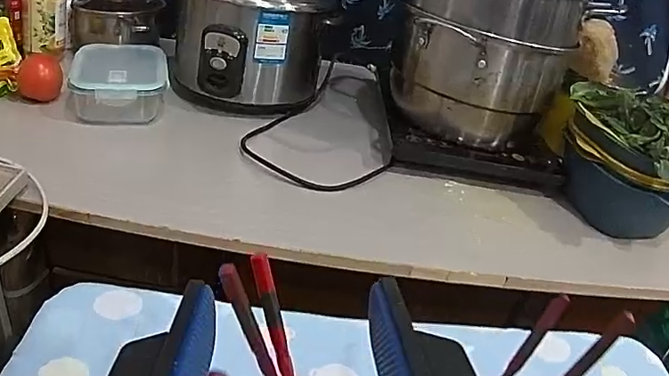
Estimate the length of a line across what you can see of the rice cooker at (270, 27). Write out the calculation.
Physical span ≈ 22.8 cm
Endpoints: (177, 15), (322, 34)
Span in the image = √((322 - 177)² + (34 - 15)²) = 146 px
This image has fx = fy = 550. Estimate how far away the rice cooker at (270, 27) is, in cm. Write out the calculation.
Distance = focal length × physical span / span in the image = 550 × 22.8 / 146 = 85.9 cm
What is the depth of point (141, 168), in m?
0.677
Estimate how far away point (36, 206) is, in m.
0.571
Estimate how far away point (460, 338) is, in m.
0.524
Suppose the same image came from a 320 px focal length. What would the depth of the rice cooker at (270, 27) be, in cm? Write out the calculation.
Distance = focal length × physical span / span in the image = 320 × 22.8 / 146 = 50.0 cm
